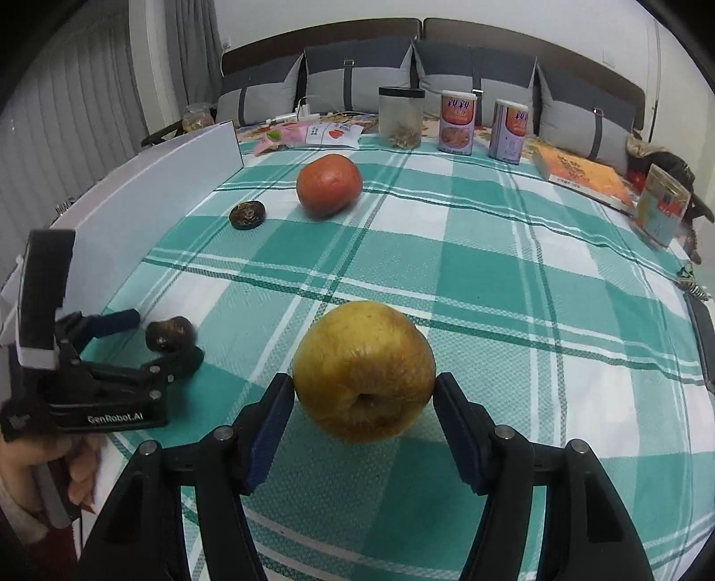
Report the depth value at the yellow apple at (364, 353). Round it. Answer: 9 centimeters
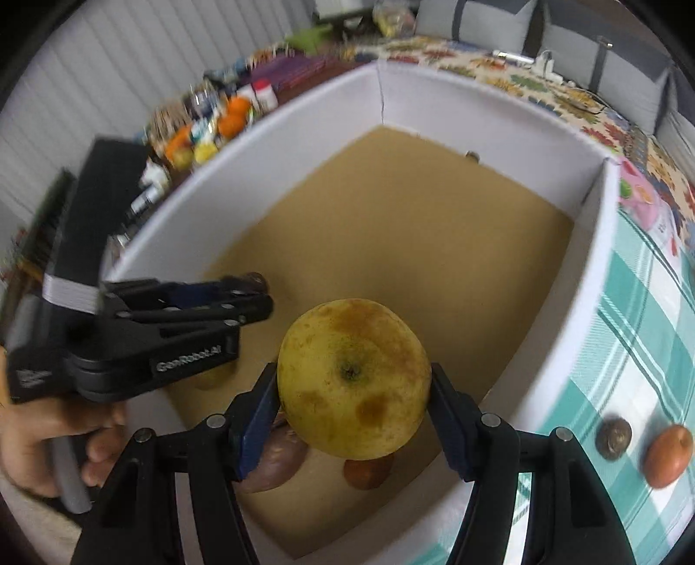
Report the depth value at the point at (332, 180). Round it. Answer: 29 centimeters
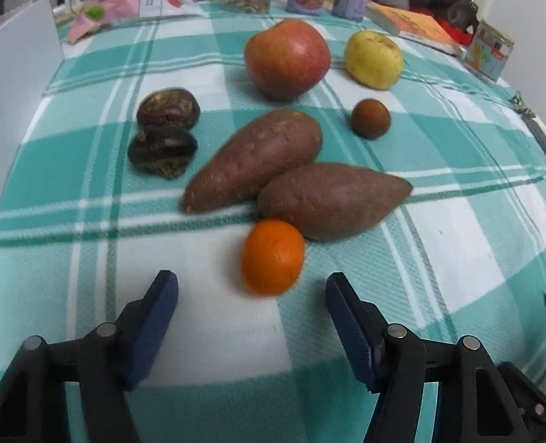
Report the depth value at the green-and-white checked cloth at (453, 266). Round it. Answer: 14 centimeters
